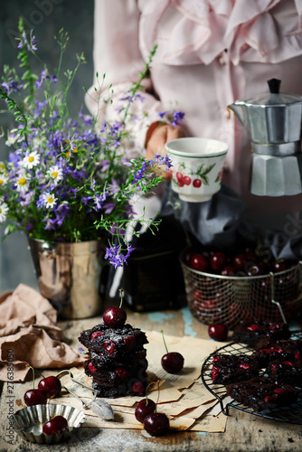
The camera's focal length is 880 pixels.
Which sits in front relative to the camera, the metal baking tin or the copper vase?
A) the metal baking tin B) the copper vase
A

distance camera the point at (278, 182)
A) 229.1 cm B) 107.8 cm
B

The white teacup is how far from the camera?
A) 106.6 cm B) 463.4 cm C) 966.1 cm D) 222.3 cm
A

